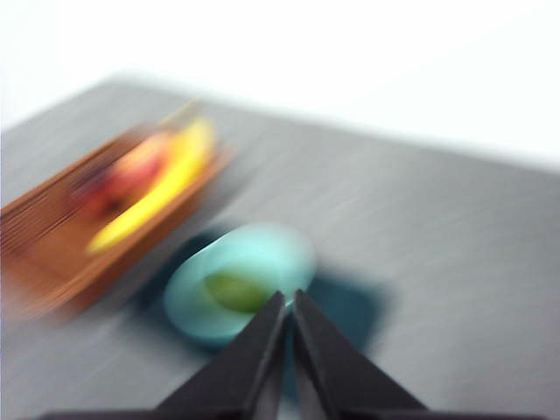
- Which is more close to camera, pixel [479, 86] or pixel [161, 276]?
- pixel [161, 276]
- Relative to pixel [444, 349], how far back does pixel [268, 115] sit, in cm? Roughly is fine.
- ~40 cm
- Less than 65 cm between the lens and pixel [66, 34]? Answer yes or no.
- no
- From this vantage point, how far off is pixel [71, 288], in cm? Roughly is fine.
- ~40 cm
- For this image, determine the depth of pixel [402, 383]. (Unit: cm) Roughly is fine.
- ~38 cm
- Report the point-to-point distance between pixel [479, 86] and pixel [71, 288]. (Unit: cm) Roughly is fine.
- ~61 cm
